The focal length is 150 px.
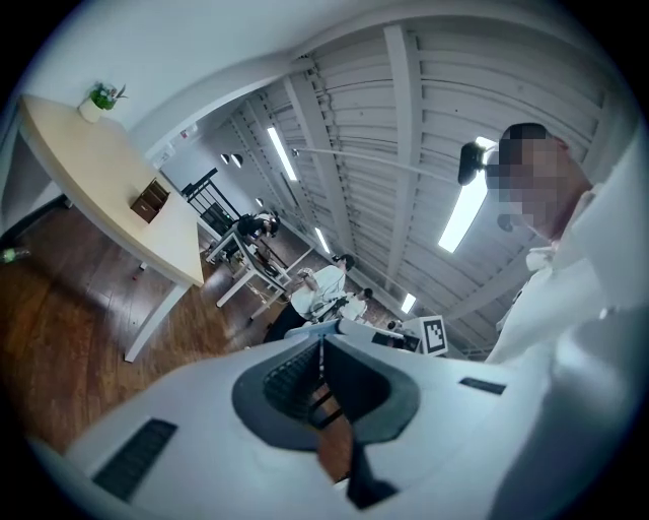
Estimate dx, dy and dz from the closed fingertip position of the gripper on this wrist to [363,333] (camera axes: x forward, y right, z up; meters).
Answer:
(0.094, 0.049, -0.053)

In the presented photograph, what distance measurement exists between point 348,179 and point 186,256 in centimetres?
279.9

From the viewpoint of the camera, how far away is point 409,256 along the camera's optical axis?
291.9 cm

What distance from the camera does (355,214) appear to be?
3.406m

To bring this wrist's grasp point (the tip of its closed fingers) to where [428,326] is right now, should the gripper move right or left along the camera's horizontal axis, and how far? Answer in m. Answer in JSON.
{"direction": "right", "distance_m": 0.161}

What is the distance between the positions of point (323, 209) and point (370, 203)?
1887 mm

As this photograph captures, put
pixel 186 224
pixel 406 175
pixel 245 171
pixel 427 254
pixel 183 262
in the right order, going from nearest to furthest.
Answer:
1. pixel 183 262
2. pixel 186 224
3. pixel 406 175
4. pixel 427 254
5. pixel 245 171

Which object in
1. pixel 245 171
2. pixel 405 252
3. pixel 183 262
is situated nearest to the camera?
pixel 183 262

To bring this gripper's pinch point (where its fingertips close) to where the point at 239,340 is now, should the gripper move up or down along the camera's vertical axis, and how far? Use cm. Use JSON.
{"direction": "down", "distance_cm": 87.6}

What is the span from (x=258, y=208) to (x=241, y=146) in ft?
7.863

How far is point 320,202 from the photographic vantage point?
417.3 cm

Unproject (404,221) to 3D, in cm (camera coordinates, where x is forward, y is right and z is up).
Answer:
(203.5, 116.0, 54.9)

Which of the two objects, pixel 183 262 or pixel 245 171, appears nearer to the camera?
pixel 183 262

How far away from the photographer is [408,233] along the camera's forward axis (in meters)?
2.474

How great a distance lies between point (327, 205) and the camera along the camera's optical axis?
405.5cm

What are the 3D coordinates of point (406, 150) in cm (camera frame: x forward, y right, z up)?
(122.2, 81.4, 108.1)

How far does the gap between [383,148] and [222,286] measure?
120.50 inches

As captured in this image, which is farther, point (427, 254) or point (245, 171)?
point (245, 171)

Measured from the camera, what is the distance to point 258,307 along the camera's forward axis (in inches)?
109.02

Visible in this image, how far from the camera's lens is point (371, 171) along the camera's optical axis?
6.900 ft

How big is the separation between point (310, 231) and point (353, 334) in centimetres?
474.9

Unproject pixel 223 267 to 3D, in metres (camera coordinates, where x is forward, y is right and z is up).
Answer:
(2.740, -2.004, -0.156)

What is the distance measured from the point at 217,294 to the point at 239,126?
4.919 meters

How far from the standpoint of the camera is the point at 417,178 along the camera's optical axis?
5.211 ft

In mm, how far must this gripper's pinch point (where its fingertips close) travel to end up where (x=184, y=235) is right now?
916

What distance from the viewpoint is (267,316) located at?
2791 mm

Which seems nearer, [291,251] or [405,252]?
[405,252]
